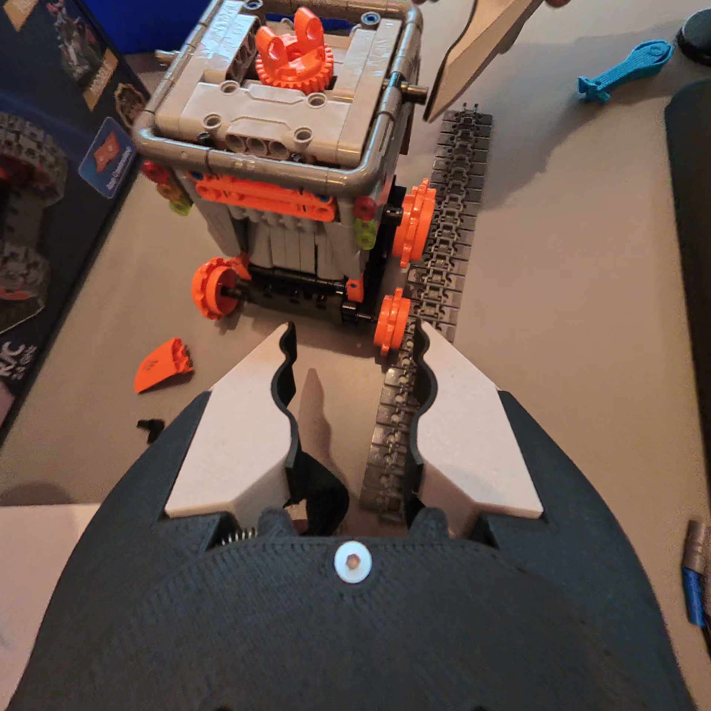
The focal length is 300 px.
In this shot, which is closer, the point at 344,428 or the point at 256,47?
the point at 256,47

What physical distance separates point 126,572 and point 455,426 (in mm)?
74

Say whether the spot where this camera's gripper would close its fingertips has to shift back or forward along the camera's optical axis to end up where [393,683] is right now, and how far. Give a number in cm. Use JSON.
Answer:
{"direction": "back", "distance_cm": 11.4}

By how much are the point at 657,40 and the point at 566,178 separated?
142 millimetres

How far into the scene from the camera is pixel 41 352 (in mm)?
211

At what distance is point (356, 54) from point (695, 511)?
27.4cm

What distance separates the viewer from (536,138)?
0.23 metres

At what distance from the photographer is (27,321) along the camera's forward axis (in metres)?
0.20

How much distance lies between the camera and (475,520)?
0.06 metres

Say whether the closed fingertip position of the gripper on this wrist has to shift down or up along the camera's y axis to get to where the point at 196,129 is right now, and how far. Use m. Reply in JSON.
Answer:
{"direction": "up", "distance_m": 0.061}

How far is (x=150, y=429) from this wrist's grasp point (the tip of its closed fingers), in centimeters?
14.8

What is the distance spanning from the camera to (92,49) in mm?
203

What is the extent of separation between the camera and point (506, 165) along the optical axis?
0.23 m

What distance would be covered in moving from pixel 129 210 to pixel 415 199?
0.780 ft

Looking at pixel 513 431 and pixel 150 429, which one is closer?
pixel 513 431

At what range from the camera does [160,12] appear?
10.15 inches

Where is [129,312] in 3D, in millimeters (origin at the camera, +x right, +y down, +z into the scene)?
(-165, -31, 217)

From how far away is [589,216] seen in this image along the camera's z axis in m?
0.21

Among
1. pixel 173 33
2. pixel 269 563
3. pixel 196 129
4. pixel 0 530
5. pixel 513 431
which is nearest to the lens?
pixel 269 563

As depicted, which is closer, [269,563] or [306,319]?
[269,563]

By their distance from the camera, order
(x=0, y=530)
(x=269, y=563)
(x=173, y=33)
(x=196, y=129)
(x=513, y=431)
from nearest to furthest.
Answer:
(x=269, y=563)
(x=513, y=431)
(x=196, y=129)
(x=0, y=530)
(x=173, y=33)

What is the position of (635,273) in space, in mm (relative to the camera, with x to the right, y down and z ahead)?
(186, -54, 199)

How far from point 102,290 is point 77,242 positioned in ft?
0.12

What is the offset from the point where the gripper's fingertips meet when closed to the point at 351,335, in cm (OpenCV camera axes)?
(-0.3, 0.2, 5.0)

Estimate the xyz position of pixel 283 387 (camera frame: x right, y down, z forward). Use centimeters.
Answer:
(-2.5, 1.1, 10.2)

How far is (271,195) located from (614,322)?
0.22 m

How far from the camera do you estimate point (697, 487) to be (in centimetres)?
16.5
